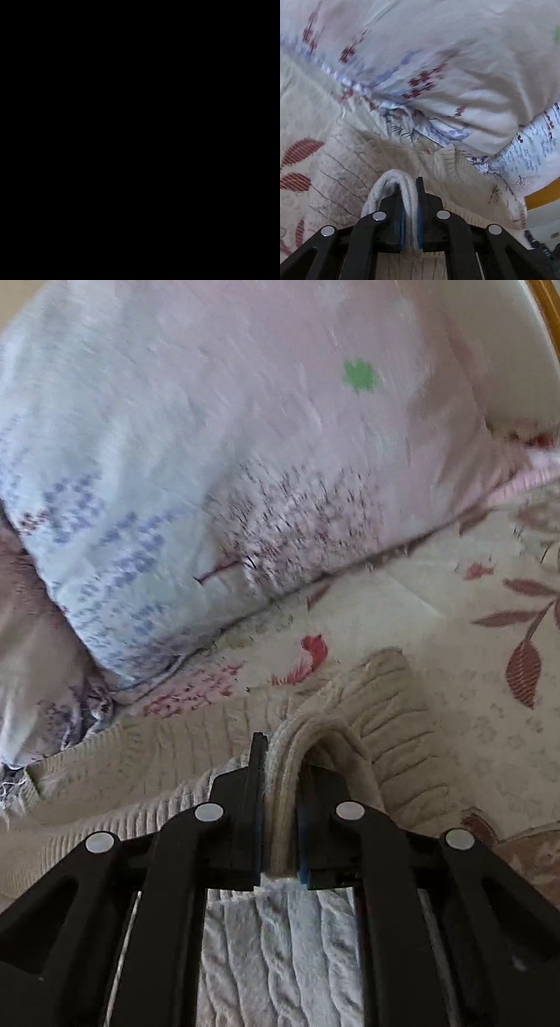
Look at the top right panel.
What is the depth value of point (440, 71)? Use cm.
Approximately 12.9 cm.
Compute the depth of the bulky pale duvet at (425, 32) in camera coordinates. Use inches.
4.0 in.
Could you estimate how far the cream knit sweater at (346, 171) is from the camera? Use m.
0.096 m from the camera.
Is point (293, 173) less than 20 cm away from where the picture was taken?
yes
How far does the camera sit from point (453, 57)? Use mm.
Around 118 mm.
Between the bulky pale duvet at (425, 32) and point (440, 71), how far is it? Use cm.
Somewhere around 3.7 cm.
